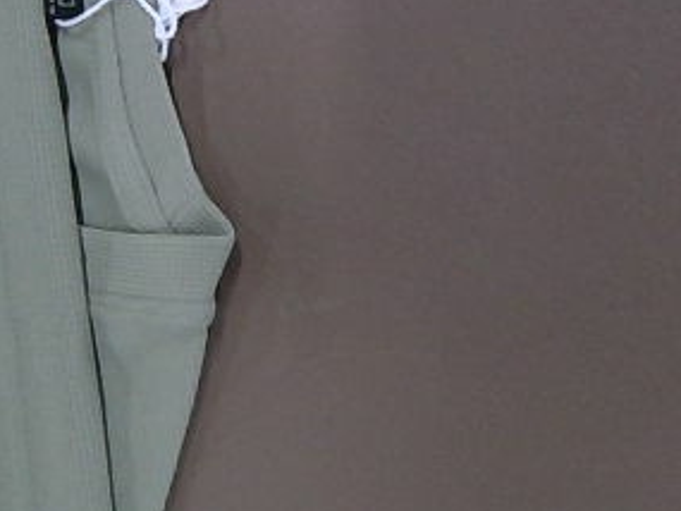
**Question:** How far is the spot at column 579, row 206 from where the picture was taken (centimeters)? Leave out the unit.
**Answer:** 27.8

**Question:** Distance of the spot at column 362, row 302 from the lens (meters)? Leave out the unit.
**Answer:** 0.300

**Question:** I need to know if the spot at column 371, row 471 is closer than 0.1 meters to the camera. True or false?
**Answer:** False.

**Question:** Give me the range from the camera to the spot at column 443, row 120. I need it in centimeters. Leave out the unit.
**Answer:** 29.1

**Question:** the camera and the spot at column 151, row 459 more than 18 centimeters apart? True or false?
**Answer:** True.

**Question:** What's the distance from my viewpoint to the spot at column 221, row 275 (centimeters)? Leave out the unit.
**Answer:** 30.8

